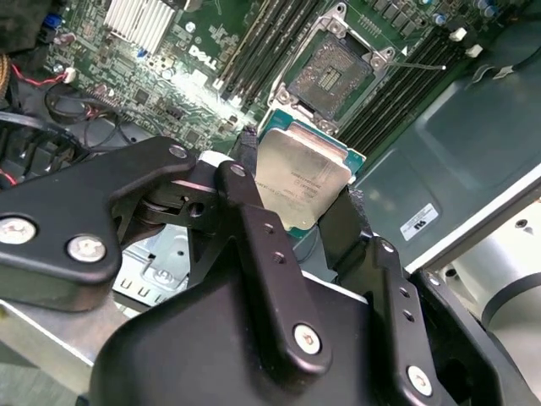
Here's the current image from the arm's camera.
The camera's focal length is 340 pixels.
Q1. how far away is the cpu seen at (300,181) from the point at (50,62)
Options: 0.431 m | 0.185 m | 0.282 m | 0.121 m
A1. 0.282 m

Q2. Which is at a greater distance from the camera, the cpu seen at (300,181) or the point at (206,26)?
Options: the cpu seen at (300,181) | the point at (206,26)
A2. the point at (206,26)

Q3. Distance from camera: which is greater, the point at (228,116) or the point at (21,27)?
Options: the point at (21,27) | the point at (228,116)
A3. the point at (228,116)

